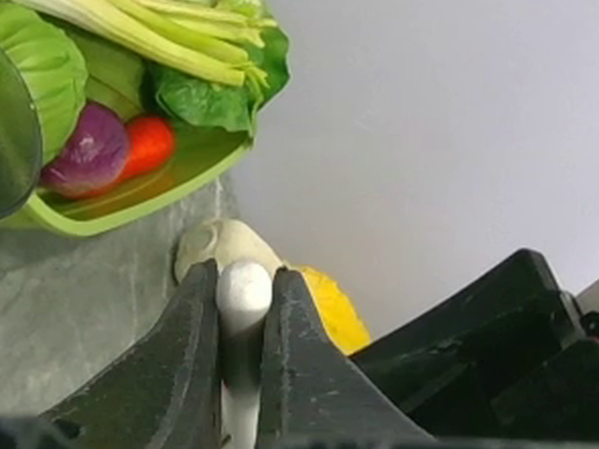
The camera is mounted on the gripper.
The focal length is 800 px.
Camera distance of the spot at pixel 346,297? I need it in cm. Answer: 78
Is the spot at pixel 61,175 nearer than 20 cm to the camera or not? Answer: no
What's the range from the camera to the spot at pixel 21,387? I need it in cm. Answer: 49
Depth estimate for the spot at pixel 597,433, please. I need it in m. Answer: 0.27
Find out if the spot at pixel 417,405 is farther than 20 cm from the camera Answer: yes
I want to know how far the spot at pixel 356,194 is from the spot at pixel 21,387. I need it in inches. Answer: 17
